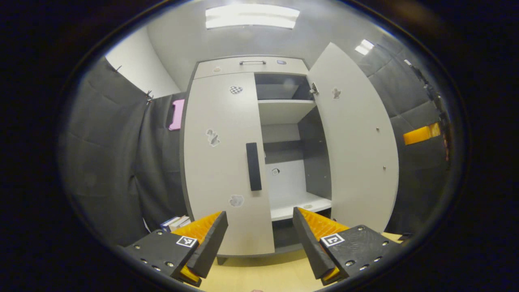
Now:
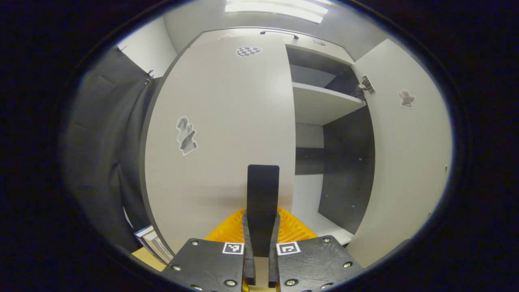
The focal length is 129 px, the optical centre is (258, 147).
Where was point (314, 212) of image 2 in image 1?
[303, 191]
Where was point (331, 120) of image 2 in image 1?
[300, 119]
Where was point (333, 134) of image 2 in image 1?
[303, 128]
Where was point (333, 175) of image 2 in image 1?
[309, 159]
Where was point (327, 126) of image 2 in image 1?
[299, 123]
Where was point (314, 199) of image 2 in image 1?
[300, 180]
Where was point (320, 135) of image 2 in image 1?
[296, 130]
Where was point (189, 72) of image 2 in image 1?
[202, 102]
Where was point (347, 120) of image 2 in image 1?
[309, 117]
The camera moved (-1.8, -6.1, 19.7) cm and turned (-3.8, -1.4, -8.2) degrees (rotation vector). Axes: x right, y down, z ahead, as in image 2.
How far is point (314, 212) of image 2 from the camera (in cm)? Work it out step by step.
In image 1: (303, 191)
Lens distortion: too large to triangulate
Depth by eye ≈ 47.5 cm
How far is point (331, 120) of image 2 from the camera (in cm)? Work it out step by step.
In image 1: (300, 119)
Lens distortion: too large to triangulate
Depth by eye ≈ 42.9 cm
